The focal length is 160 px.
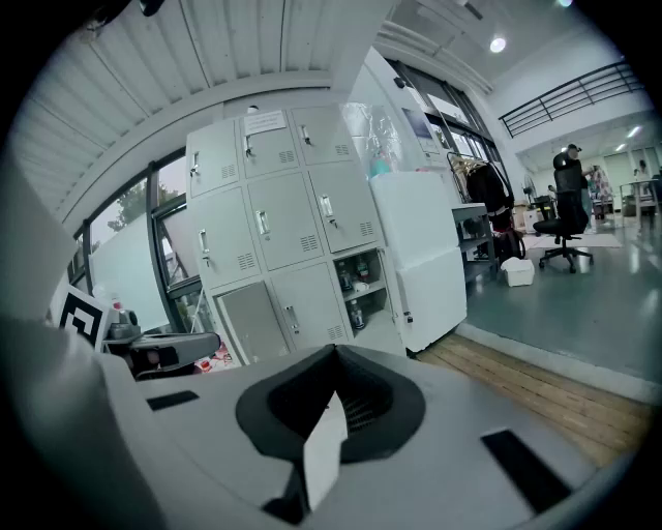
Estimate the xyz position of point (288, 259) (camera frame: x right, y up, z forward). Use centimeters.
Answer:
(-21.0, 4.1, 69.1)

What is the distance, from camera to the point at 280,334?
684 millimetres

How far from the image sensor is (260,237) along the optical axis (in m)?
0.657

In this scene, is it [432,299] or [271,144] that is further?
[432,299]

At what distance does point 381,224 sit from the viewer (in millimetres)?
804

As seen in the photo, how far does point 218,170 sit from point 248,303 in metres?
0.667

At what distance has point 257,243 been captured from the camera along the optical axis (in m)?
0.654

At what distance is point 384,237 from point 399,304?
38.1 cm

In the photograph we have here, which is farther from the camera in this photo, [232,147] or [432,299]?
[432,299]

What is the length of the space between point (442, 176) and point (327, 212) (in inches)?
69.20

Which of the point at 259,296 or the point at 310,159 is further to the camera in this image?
the point at 310,159

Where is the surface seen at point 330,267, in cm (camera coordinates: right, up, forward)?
(-1.7, 0.3, 73.9)

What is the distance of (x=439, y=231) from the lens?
0.832m

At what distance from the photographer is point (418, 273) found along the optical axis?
781 mm

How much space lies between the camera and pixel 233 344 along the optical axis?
25.36 inches

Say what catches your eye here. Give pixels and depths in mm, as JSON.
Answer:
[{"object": "lockers", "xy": [278, 228], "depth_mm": 675}, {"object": "white cabinet", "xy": [420, 259], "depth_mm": 799}]

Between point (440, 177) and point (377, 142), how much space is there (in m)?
0.478

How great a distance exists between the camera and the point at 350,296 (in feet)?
2.725
